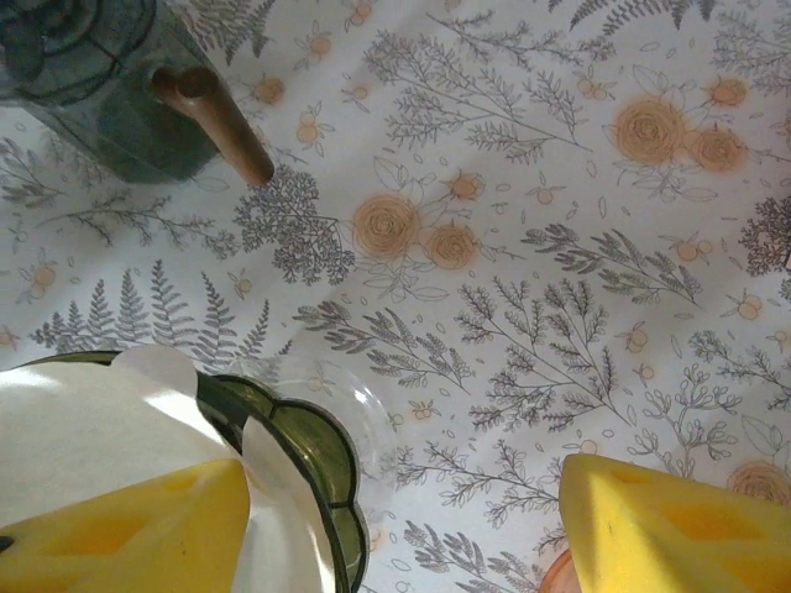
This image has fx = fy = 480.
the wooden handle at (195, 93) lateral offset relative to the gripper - 0.09 m to the left
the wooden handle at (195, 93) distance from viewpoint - 0.21 m
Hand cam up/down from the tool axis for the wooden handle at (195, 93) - Up
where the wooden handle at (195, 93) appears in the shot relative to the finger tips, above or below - Above
